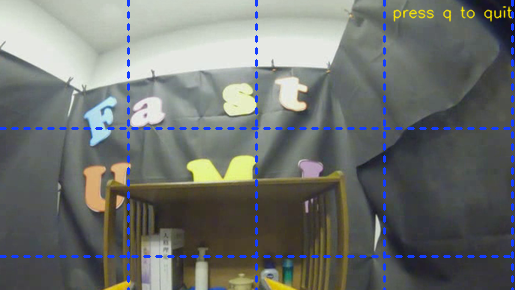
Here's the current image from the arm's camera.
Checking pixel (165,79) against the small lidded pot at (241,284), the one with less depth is the small lidded pot at (241,284).
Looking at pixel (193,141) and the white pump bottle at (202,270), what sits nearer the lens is the white pump bottle at (202,270).
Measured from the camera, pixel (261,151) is 122 cm away.
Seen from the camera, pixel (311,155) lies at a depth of 122 cm.
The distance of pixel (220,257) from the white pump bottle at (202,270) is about 9 cm.
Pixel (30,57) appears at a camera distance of 123 cm.
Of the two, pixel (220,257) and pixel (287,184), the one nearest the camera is pixel (287,184).
